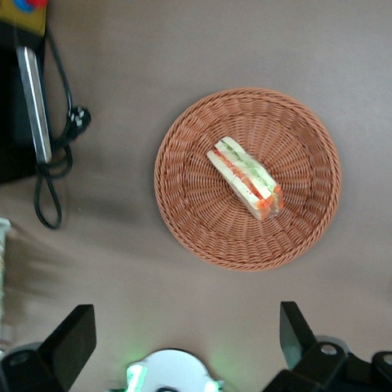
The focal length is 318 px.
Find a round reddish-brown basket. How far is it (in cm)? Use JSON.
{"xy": [202, 221], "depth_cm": 55.5}
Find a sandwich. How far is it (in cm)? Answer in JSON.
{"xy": [243, 177], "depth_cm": 44.8}
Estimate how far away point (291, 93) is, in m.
0.51
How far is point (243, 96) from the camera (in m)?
0.46
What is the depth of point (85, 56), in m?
0.51
